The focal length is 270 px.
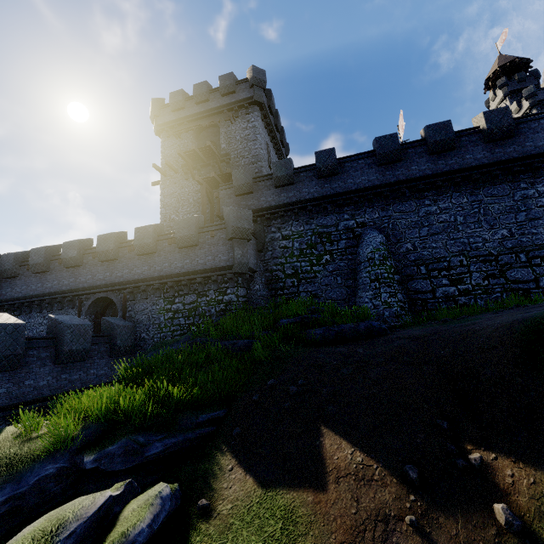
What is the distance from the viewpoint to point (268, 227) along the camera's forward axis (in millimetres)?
19328

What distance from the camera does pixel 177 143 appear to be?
83.3ft

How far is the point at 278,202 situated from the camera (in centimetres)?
1892

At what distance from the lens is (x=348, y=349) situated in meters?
9.86

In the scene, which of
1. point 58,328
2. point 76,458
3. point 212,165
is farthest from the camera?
point 212,165

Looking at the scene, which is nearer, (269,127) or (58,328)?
(58,328)

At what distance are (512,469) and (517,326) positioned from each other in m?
3.29

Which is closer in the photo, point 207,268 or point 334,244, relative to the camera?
point 207,268

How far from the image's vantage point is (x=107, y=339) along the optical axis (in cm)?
1523

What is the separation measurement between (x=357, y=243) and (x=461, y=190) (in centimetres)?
666

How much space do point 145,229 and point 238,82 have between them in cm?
1668

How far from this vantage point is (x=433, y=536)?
4.28 meters

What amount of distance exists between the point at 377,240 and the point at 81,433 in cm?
1562

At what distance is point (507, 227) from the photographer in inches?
607

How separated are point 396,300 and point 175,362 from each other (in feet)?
37.8

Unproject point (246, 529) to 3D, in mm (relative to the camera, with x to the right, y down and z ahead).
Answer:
(-454, 4520, 4766)

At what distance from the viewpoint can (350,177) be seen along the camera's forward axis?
17.9 m

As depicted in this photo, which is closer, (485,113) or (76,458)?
(76,458)

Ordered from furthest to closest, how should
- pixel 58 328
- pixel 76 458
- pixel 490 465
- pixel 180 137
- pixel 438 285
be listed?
pixel 180 137 > pixel 438 285 > pixel 58 328 > pixel 76 458 > pixel 490 465

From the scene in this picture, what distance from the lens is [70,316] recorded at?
13.9m

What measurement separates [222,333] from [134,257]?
32.0 ft

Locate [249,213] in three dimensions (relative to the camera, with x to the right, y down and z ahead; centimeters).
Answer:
(-136, -352, 1644)

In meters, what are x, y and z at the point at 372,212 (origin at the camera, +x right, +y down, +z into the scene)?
(6.51, -3.82, 17.58)
